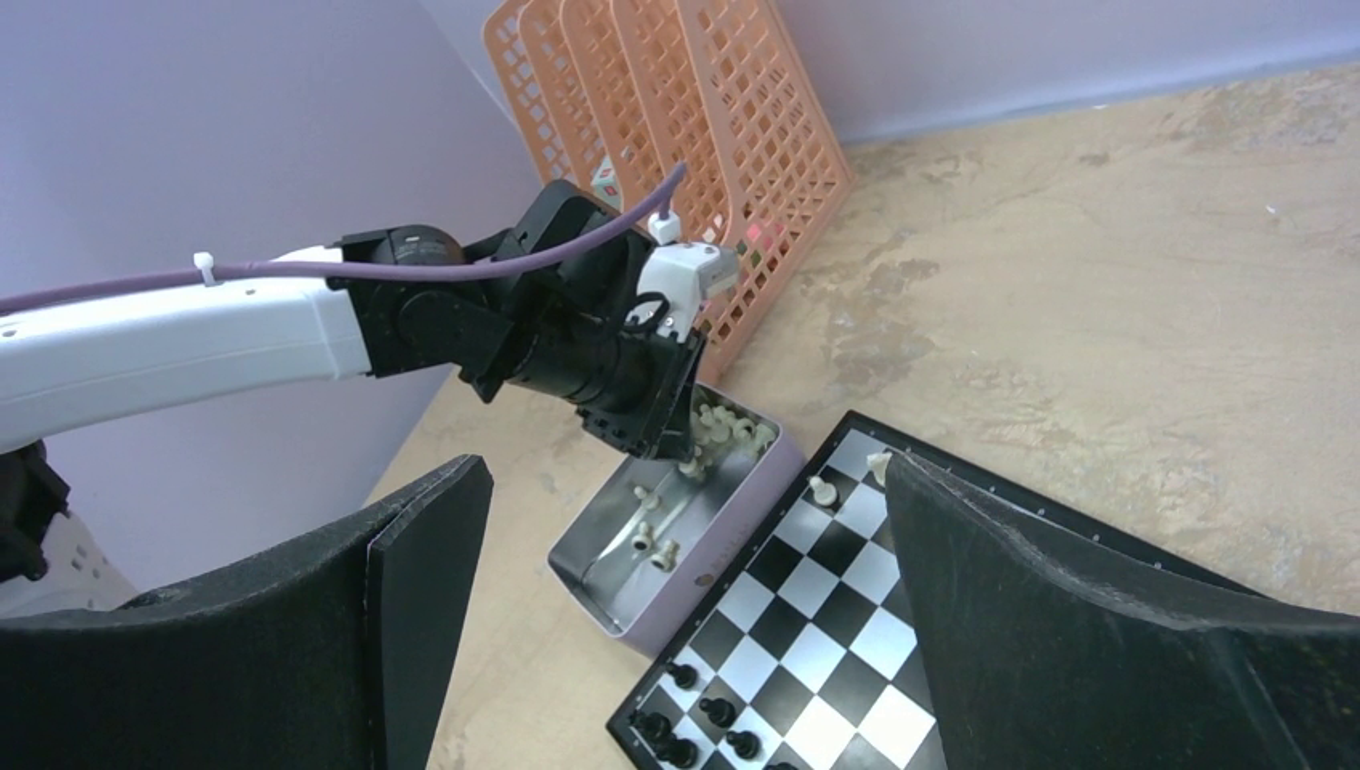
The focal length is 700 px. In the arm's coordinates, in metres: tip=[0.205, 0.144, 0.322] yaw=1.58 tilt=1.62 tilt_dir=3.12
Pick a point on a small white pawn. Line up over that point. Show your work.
Small white pawn: pixel (823, 493)
Where the gripper would land: below the image
Error right in the image: about -0.064 m
Error up in the image: about 0.187 m
Image right, in the arm's axes = (cos(yaw), sin(yaw)) = (cos(1.58), sin(1.58)) = (-0.009, 1.000)
Image up, in the arm's axes = (-sin(yaw), cos(yaw)) = (-1.000, -0.009)
Move = error right * image right + error up * image up = -0.064 * (-0.009, 1.000) + 0.187 * (-1.000, -0.009) = (-0.186, -0.066) m
New position = tip + move = (0.205, 0.144) + (-0.186, -0.066) = (0.019, 0.078) m
Distance to move = sqrt((-0.186)^2 + (-0.066)^2) = 0.197 m
Already lined up (within 0.02 m)? 0.197 >= 0.02, so no
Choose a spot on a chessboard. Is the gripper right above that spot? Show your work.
Chessboard: pixel (781, 688)
Where the gripper would land: below the image
Error right in the image: about -0.110 m
Error up in the image: about 0.062 m
Image right, in the arm's axes = (cos(yaw), sin(yaw)) = (cos(1.58), sin(1.58)) = (-0.009, 1.000)
Image up, in the arm's axes = (-sin(yaw), cos(yaw)) = (-1.000, -0.009)
Move = error right * image right + error up * image up = -0.110 * (-0.009, 1.000) + 0.062 * (-1.000, -0.009) = (-0.061, -0.111) m
New position = tip + move = (0.205, 0.144) + (-0.061, -0.111) = (0.144, 0.033) m
Distance to move = sqrt((-0.061)^2 + (-0.111)^2) = 0.127 m
Lined up (within 0.02 m)? 0.127 >= 0.02, so no
